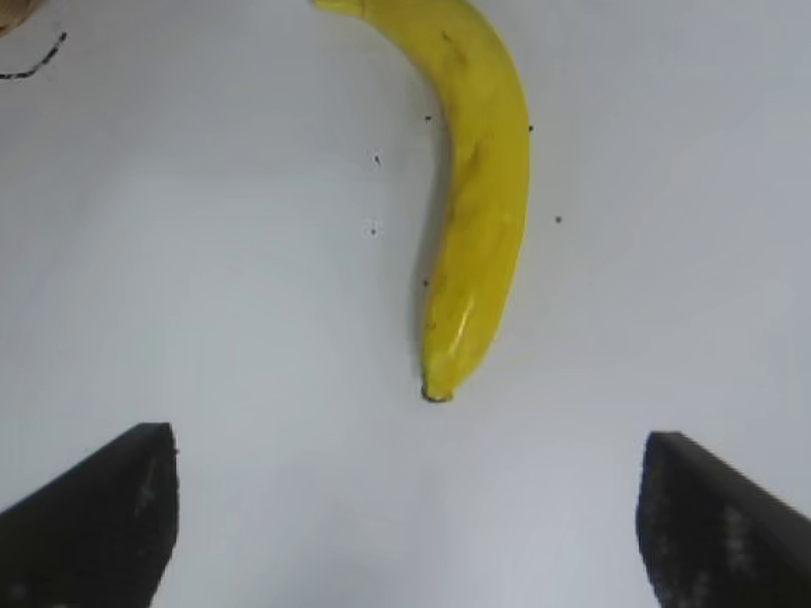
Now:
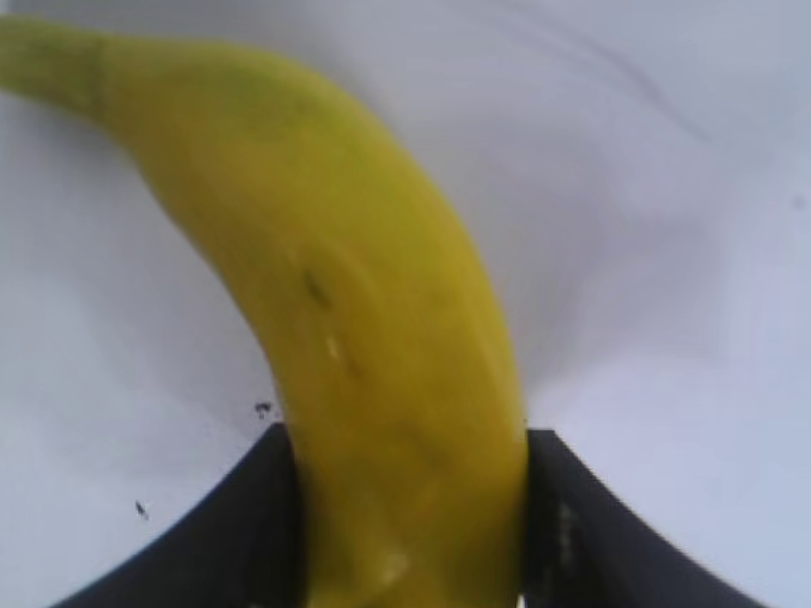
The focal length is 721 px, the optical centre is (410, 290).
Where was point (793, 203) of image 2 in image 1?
[643, 40]
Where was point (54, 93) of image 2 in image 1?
out of view
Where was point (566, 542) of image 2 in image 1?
on the gripper
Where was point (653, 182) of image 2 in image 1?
[585, 29]
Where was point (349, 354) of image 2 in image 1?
[467, 65]
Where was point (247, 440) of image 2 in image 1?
[417, 132]
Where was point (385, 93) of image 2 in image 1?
out of view
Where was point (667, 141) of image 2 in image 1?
[590, 13]
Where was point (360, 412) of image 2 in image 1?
[470, 85]
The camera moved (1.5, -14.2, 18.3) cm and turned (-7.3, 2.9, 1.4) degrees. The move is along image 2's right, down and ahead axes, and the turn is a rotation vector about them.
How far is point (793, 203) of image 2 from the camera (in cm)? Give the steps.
Match in image 1: (643, 40)
Lens distortion: small
With the camera's turn undone = (643, 40) rotated by (7.3, -2.9, -1.4) degrees = (607, -69)
Disparity in y = -69 - 203 = -272 px
Pixels from centre = -69 - 290 = -359 px
Depth = (focal length * move down - pixels from centre * move ahead) / disparity = (721 * (-14.2) - (-359) * 18.3) / (-272) = (-10238.2 - (-6569.7)) / (-272) = -3668.5 / (-272) = 13.5 cm
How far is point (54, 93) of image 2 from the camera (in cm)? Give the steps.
Match in image 1: out of view, so can't triangulate
Depth: about 11.8 cm
